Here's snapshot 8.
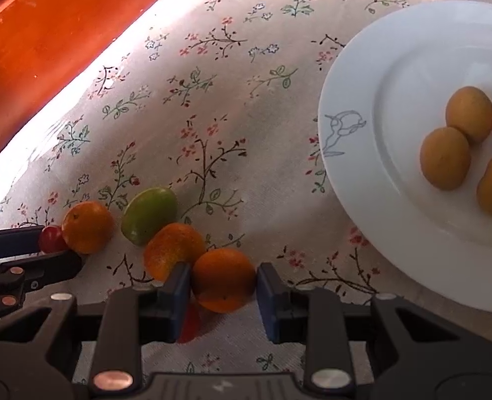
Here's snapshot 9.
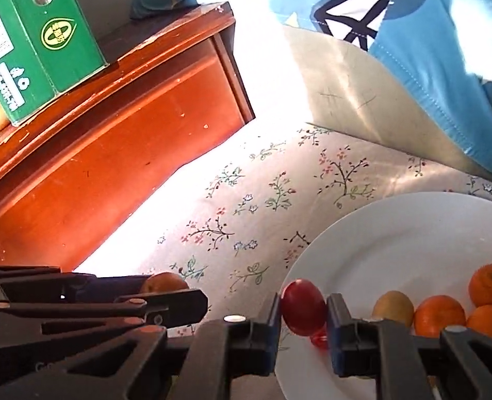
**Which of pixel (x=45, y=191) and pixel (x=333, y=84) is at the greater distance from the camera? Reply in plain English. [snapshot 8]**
Pixel (x=45, y=191) is further.

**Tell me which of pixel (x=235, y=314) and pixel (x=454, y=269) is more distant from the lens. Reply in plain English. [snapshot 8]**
That's pixel (x=235, y=314).

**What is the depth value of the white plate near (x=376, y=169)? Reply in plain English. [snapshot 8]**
0.174 m from the camera.

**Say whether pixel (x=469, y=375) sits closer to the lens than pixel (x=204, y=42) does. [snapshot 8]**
yes

